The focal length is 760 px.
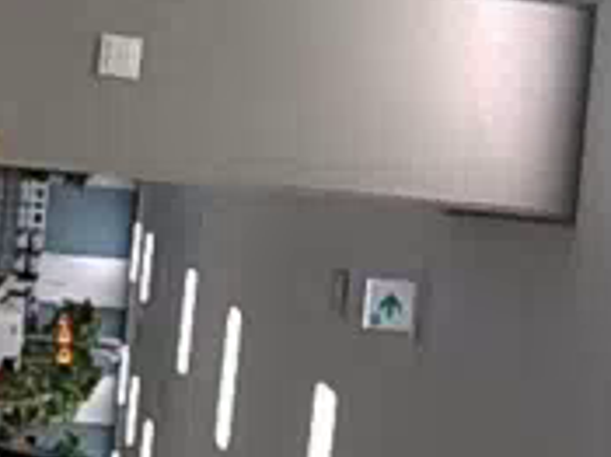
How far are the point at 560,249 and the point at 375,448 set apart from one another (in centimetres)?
168.5

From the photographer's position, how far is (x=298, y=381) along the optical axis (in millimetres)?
5169

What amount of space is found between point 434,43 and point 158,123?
0.922 meters

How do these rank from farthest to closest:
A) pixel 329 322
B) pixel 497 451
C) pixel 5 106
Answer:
pixel 329 322, pixel 497 451, pixel 5 106

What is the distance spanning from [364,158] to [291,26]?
0.476m

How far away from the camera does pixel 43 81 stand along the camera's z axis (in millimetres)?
2145

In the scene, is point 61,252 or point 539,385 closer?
point 539,385

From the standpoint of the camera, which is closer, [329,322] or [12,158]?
[12,158]

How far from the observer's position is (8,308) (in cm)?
876.7

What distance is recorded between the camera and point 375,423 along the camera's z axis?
13.159ft

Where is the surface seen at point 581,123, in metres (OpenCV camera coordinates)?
(0.871, -0.347, 2.676)

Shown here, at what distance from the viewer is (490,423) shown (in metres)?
3.081

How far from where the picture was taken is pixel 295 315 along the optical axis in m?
5.388

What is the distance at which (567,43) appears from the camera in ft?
8.677

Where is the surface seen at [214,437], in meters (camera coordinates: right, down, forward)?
(-0.871, 1.956, 7.150)

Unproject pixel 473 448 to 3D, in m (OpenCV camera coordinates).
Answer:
(0.618, 0.847, 3.170)

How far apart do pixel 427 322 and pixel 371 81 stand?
147.8 cm

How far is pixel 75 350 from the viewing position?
9.484 m

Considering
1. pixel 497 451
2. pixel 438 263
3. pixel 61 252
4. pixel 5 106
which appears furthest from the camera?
pixel 61 252

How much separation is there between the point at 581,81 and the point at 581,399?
101.5 cm

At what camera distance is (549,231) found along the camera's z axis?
2.814 meters

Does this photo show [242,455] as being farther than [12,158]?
Yes

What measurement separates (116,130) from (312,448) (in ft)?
9.923
